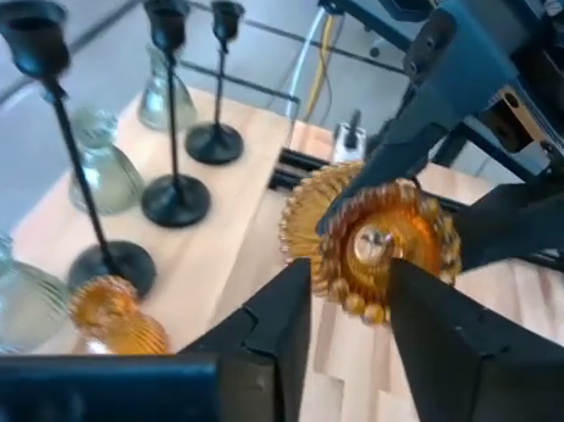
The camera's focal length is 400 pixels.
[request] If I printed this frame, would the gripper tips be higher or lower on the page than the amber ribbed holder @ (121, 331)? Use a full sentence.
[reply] In the frame, the gripper tips appear higher than the amber ribbed holder @ (121, 331).
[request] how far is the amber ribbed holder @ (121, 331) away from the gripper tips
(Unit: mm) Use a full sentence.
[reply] Right now, the amber ribbed holder @ (121, 331) is 211 millimeters from the gripper tips.
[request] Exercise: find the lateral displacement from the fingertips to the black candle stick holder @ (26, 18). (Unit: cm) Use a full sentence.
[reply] The lateral move that lines the hand up with the black candle stick holder @ (26, 18) is 14.1 centimeters to the left.
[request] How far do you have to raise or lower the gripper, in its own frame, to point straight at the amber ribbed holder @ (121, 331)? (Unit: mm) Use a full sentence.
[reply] The gripper's vertical error to the amber ribbed holder @ (121, 331), expressed in its own frame, is 109 millimeters down.
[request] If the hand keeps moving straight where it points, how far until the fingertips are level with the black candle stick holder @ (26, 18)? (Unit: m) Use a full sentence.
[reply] The fingertips would draw level with the black candle stick holder @ (26, 18) after a forward move of 0.097 meters.
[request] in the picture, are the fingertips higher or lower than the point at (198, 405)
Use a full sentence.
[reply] The fingertips are higher in the picture.
